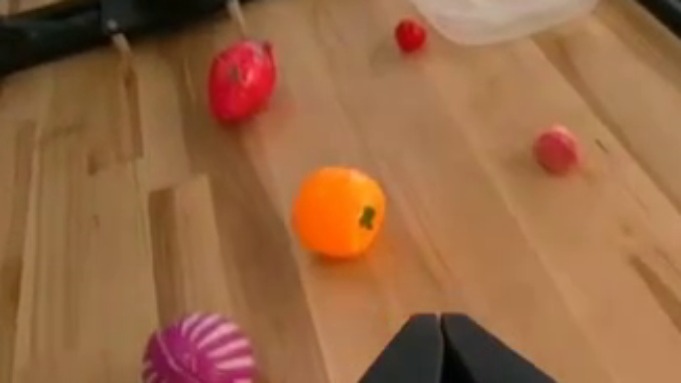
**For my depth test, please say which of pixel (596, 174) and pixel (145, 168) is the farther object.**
pixel (145, 168)

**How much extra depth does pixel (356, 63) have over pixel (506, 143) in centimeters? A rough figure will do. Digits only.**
10

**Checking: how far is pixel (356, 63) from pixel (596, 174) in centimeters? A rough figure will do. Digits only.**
22

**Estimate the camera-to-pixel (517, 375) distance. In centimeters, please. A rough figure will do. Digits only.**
8

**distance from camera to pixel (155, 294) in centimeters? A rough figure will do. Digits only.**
42

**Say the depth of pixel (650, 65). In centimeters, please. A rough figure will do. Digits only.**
48

